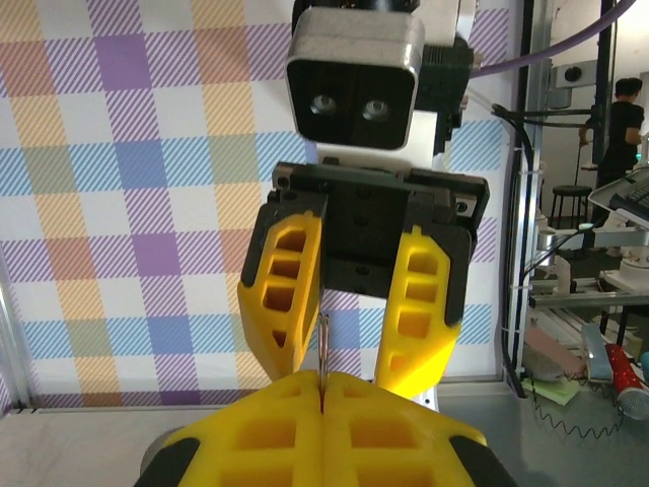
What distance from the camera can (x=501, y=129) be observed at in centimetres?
70.1

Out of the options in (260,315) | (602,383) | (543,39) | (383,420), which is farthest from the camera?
(602,383)

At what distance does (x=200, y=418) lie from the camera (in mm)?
754

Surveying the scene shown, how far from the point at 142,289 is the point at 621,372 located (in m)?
0.95

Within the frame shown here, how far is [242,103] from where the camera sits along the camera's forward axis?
2.297 feet

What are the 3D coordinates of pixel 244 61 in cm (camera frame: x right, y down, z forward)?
(-12.7, -31.4, 67.9)

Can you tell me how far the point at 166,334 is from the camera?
832 millimetres

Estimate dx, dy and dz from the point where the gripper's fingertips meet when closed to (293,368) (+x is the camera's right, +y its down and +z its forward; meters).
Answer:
(-0.009, 0.006, 0.038)

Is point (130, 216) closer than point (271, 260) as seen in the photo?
No

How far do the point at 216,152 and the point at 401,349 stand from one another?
665mm

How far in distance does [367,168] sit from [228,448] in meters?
0.16

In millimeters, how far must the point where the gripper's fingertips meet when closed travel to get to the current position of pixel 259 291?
59

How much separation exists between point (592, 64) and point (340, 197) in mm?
675

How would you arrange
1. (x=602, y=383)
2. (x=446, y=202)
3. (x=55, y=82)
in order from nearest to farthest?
(x=446, y=202), (x=55, y=82), (x=602, y=383)

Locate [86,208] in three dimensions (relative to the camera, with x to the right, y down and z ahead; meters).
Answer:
(-0.449, -0.070, 0.766)

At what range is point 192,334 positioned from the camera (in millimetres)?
830

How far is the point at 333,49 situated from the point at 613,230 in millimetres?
799

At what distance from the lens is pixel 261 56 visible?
67.6 centimetres

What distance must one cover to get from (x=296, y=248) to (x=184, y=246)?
2.194ft

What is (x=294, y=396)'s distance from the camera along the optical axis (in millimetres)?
79

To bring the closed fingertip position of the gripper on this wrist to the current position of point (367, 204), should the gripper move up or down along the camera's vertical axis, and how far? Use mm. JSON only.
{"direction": "up", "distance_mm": 53}

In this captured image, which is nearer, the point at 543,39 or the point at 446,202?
the point at 446,202

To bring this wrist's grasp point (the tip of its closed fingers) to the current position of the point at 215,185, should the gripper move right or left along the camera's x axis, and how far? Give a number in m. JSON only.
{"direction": "left", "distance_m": 0.194}

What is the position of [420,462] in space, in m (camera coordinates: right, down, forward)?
(0.015, 0.032, 0.058)

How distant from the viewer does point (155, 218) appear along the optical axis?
767mm

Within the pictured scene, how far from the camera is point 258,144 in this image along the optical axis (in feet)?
2.36

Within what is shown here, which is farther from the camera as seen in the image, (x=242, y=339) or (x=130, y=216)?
(x=242, y=339)
